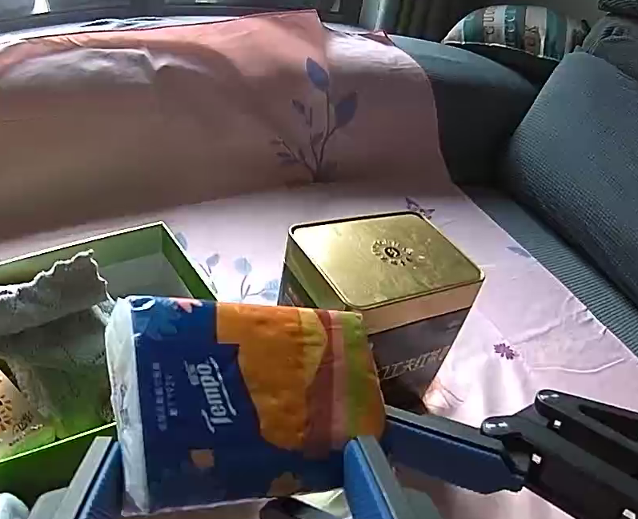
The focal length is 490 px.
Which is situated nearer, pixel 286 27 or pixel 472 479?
pixel 472 479

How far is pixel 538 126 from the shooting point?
87.8 centimetres

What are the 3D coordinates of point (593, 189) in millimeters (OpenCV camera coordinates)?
(486, -135, 765)

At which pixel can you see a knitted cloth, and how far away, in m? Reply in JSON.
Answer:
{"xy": [48, 322], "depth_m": 0.291}

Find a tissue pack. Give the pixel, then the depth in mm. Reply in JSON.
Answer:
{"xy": [240, 402], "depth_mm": 109}

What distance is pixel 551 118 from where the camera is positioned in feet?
2.81

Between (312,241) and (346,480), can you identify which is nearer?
(346,480)

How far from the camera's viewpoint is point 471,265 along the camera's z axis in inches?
13.88

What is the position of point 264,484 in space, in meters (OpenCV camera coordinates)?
(-0.012, 0.052, 0.104)

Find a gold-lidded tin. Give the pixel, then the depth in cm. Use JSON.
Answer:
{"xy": [388, 274], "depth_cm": 32.2}

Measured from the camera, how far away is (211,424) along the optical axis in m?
0.10

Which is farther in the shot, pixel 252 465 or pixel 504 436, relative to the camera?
pixel 504 436

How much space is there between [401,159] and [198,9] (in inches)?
31.46

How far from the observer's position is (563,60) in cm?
89.5

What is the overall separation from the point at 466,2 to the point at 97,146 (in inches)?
47.27

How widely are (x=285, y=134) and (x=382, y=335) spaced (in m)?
0.44

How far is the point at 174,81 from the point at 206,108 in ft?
0.19

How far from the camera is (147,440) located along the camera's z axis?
0.09 metres

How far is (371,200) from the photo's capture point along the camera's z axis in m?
0.72

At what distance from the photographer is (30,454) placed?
0.23m
